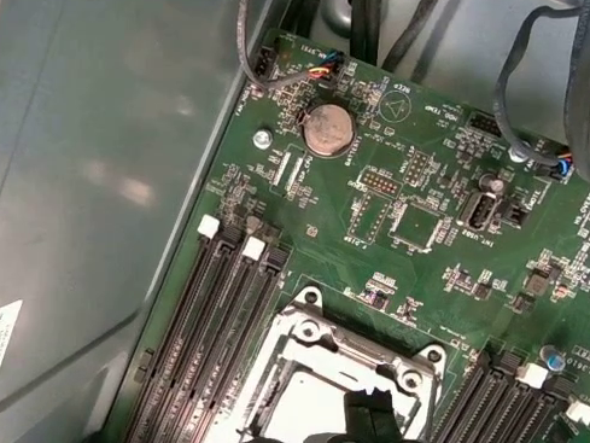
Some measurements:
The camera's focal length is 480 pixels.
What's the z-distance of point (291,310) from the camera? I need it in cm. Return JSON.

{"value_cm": 20.1}

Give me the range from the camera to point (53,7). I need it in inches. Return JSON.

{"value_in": 3.1}

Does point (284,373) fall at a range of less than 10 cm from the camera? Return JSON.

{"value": false}

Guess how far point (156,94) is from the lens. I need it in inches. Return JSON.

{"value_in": 5.2}

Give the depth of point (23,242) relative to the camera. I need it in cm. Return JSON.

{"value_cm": 10.0}

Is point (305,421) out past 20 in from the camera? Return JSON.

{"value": false}

